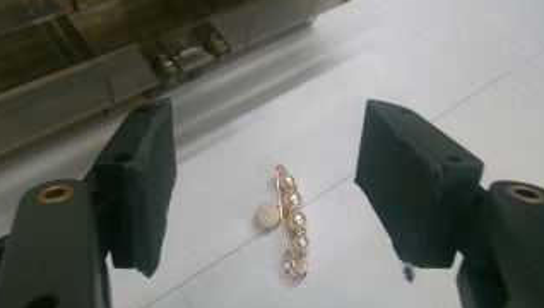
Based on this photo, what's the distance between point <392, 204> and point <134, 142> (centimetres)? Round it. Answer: 7 cm.
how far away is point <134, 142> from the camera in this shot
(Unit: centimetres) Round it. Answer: 9 cm.
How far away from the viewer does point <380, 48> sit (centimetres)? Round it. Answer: 26 cm.
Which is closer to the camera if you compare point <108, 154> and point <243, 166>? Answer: Point <108, 154>.
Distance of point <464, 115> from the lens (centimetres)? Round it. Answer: 25 cm.
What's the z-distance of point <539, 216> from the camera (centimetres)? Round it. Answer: 7 cm.
